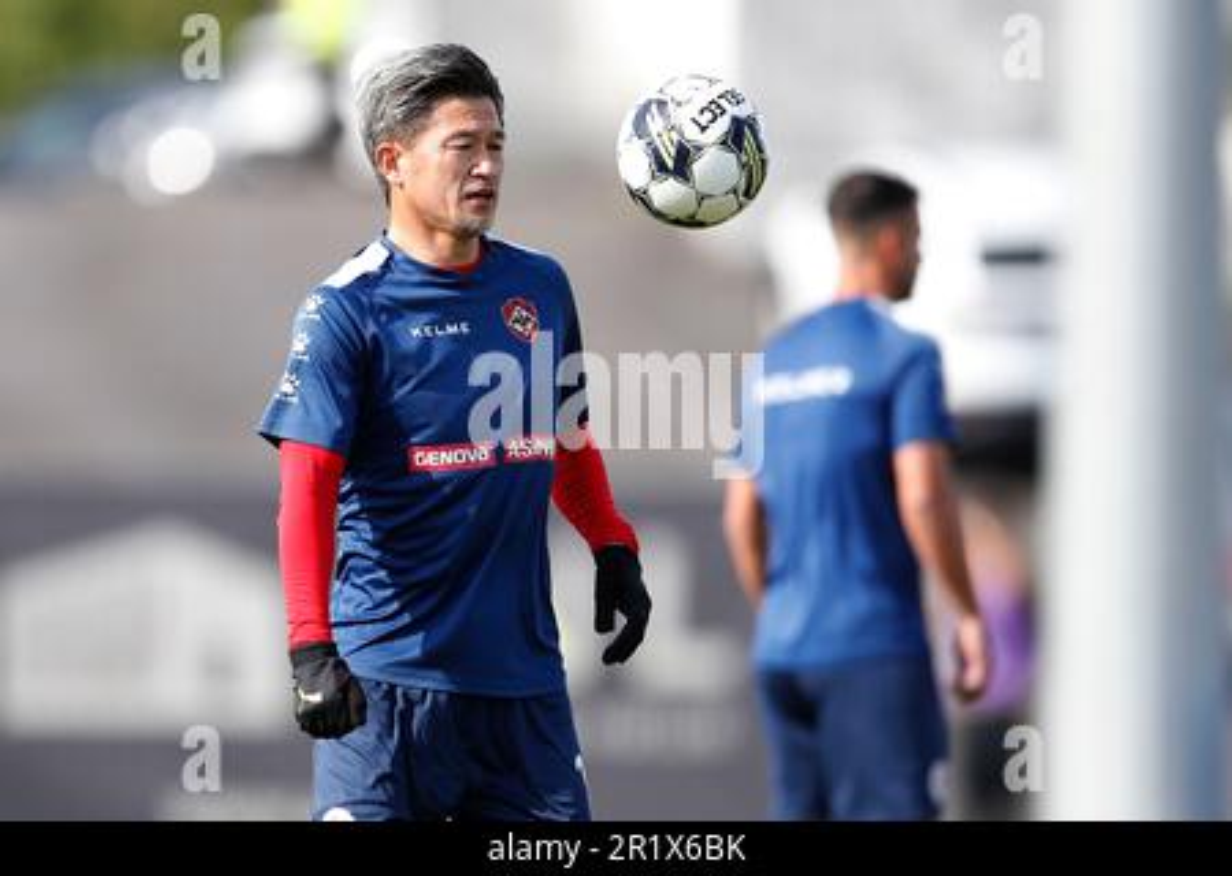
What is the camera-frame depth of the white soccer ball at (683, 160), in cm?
1010.9
